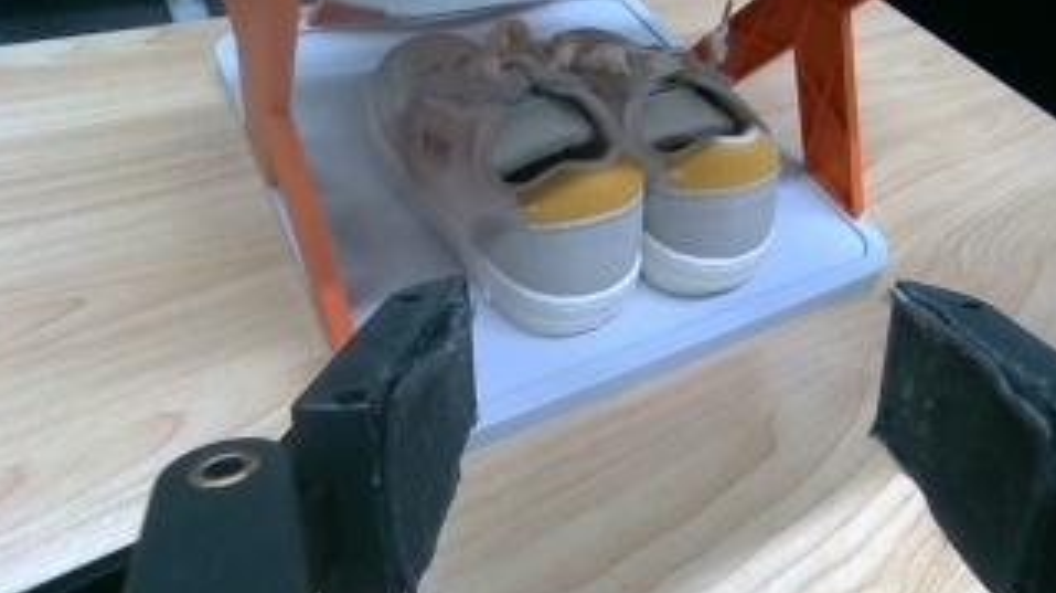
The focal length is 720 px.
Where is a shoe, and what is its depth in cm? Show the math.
Pixel: (508, 163)
Edges: (441, 234), (599, 103)
Apparent size = √((599 - 441)² + (234 - 103)²) = 205 px
True size ≈ 7.8 cm
Distance = focal length · true size / apparent size = 720 · 7.8 / 205 = 27.4 cm
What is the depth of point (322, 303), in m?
0.227
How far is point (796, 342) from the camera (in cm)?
30.0
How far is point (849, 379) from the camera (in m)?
0.292
